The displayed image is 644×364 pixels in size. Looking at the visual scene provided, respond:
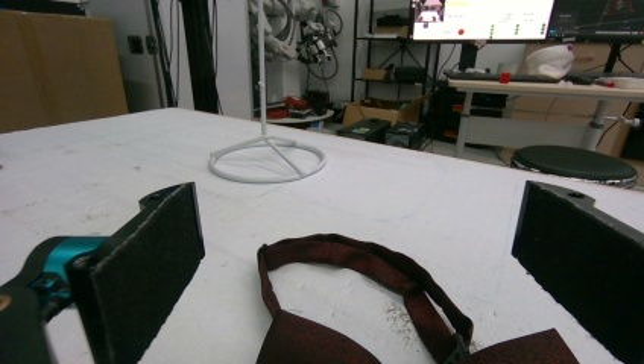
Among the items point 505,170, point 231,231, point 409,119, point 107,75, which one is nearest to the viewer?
point 231,231

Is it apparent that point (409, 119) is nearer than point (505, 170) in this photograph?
No

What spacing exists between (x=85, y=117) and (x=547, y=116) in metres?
2.634

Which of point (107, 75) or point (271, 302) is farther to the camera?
point (107, 75)

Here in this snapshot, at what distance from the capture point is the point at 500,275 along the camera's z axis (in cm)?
21.0

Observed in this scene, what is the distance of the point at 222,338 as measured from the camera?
0.534ft

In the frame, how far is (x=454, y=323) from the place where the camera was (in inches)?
6.38

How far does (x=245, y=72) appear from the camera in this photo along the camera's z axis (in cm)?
223.5

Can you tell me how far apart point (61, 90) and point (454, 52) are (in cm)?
289.6

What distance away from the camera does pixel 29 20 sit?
4.906 ft

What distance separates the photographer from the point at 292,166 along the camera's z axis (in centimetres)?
36.9

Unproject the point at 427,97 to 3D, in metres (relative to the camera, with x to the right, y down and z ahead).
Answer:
(0.885, -0.701, 2.758)

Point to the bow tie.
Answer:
(380,269)

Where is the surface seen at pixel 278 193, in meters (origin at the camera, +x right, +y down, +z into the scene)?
(-0.042, 0.012, 0.321)

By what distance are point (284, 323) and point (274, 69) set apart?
3221mm

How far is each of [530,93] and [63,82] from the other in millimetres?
2159

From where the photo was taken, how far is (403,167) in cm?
39.1

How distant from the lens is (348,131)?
173.9 cm
